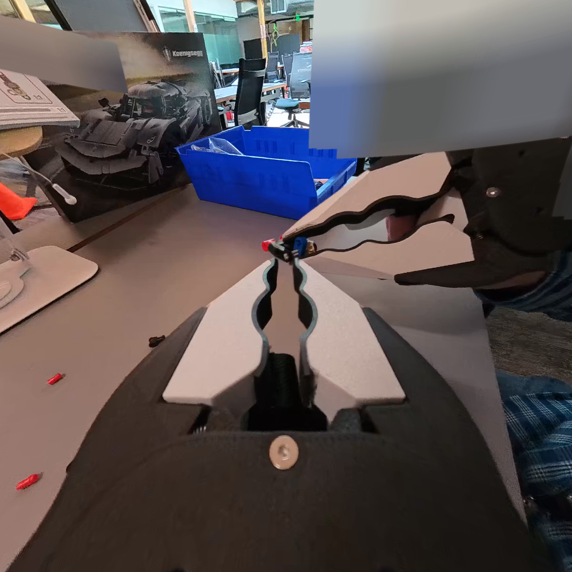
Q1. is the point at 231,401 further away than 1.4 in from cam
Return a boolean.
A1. True

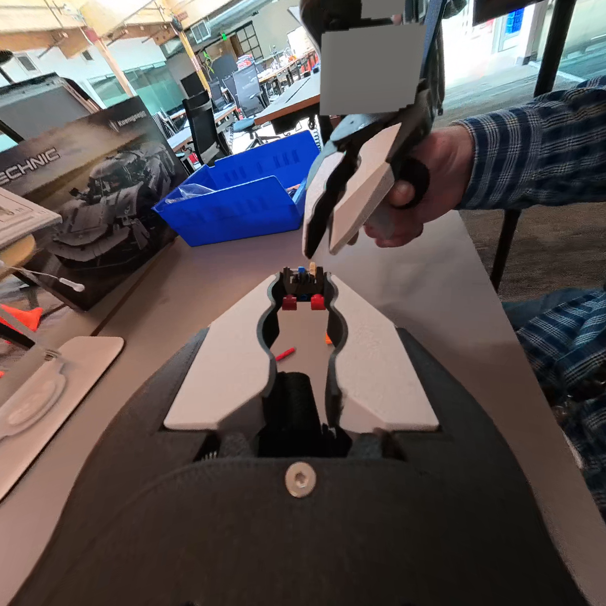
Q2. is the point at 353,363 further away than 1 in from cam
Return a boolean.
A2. True

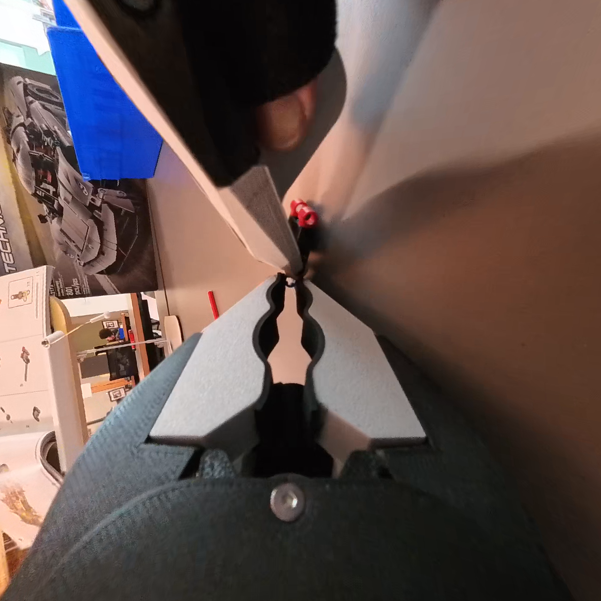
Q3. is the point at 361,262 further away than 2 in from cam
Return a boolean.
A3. True

